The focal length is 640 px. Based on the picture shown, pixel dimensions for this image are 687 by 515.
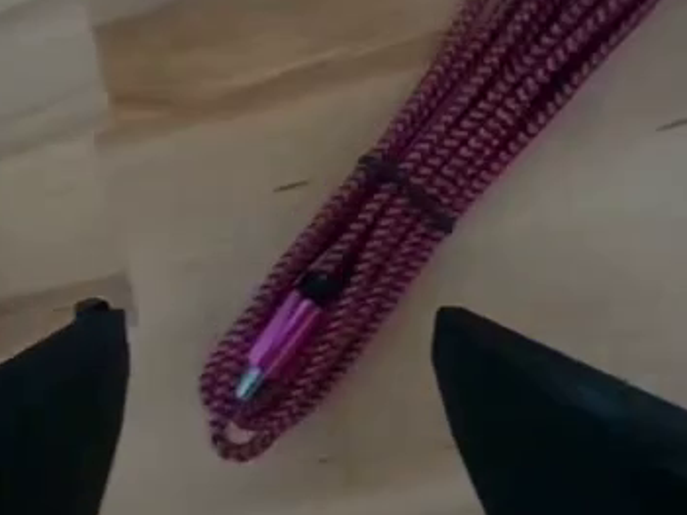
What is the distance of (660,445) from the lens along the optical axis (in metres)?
0.070

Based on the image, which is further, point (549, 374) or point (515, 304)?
point (515, 304)

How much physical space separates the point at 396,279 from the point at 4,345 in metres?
0.090

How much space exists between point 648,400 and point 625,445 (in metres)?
0.013

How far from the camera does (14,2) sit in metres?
0.133

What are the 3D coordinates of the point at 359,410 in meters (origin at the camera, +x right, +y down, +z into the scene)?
(0.003, 0.032, 0.136)

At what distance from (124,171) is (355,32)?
2.28 inches

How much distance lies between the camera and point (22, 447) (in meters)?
0.060

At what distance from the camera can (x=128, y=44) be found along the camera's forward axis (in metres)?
0.133

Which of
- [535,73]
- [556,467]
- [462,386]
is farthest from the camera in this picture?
[535,73]

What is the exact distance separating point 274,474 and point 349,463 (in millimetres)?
16

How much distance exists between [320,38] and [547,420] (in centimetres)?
8.8

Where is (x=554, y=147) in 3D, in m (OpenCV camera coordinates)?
(0.041, -0.022, 0.133)

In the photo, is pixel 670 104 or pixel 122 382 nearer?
pixel 122 382

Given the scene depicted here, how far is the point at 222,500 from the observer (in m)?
0.138

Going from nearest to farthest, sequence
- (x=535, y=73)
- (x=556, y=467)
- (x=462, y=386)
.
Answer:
(x=556, y=467), (x=462, y=386), (x=535, y=73)

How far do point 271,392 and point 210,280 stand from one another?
27mm

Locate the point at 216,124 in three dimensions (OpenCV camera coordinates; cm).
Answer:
(-2.8, -2.9, 13.4)

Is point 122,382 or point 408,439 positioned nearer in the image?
point 122,382

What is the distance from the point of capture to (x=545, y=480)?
0.084 m

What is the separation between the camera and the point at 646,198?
0.133 m

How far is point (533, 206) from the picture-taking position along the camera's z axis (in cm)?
13.4

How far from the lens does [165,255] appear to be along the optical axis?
13.6 cm
